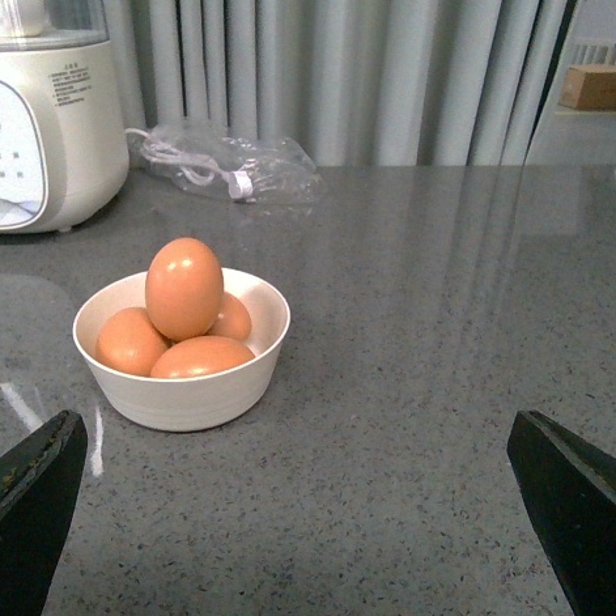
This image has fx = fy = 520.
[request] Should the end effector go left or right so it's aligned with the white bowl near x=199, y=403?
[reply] left
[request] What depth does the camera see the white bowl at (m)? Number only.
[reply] 0.251
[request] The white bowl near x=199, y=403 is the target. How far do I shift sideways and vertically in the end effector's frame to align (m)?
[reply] 0.031 left / 0.096 down
